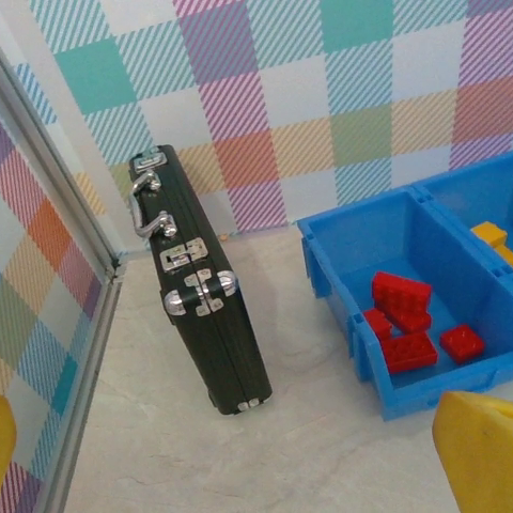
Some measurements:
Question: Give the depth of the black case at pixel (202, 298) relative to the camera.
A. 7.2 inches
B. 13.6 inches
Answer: B.

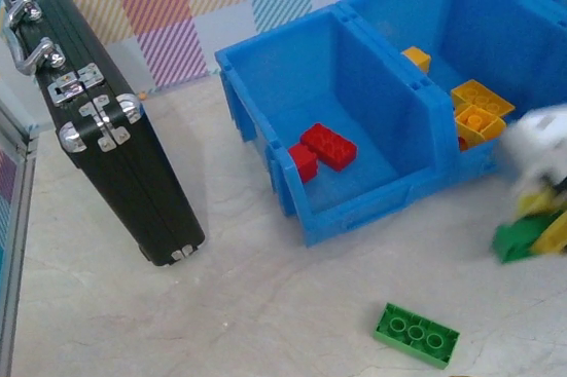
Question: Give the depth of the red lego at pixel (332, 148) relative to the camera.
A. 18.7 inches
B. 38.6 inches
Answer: A.

